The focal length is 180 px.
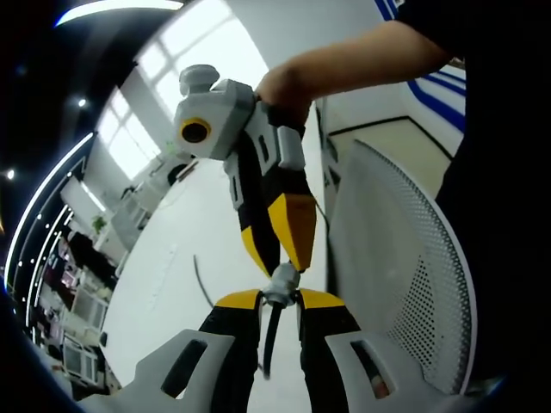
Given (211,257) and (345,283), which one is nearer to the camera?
(345,283)

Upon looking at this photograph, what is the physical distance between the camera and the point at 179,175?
4.254ft

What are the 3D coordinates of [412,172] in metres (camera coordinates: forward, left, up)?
(1.264, -1.184, 0.309)

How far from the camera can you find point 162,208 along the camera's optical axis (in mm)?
1052

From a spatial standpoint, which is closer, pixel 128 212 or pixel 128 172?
pixel 128 212

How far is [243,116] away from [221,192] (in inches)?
26.62

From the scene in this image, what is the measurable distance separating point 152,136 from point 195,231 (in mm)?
2871

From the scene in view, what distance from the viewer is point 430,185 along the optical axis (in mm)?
1091

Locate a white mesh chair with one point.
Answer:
(405,284)

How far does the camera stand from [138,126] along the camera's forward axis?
2273mm

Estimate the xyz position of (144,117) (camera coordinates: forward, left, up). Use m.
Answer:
(2.163, 2.242, 1.512)

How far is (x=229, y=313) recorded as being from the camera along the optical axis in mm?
75

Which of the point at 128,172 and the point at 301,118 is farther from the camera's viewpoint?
the point at 128,172

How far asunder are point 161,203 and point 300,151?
4.418 ft

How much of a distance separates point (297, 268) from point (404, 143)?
6.948 ft

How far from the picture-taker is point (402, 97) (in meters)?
1.650

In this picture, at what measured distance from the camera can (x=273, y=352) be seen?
0.261 meters

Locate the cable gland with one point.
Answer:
(281, 280)

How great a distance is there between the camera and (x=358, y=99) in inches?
72.63
